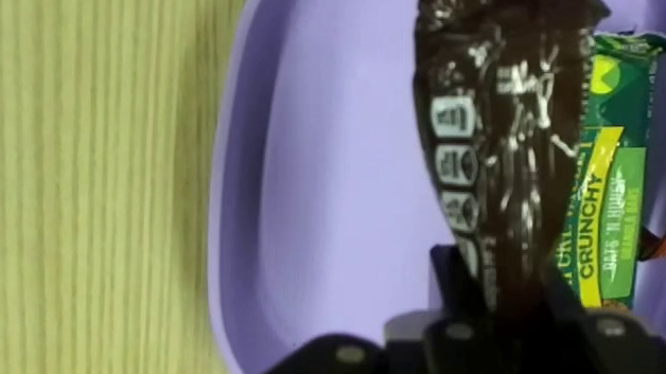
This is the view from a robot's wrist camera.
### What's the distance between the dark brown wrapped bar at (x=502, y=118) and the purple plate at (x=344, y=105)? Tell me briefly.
13.5cm or so.

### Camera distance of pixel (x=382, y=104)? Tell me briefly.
It's about 26.5cm away.

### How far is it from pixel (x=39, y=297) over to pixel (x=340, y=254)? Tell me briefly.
My estimate is 10.2cm.

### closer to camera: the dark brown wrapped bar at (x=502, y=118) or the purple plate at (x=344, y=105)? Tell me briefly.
Pretty sure it's the dark brown wrapped bar.

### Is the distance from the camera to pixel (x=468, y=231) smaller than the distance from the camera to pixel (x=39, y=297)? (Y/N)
Y

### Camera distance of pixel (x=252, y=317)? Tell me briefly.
Pixel (x=252, y=317) sits about 26.1cm away.

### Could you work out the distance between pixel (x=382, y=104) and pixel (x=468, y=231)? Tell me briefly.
The distance is about 13.3cm.

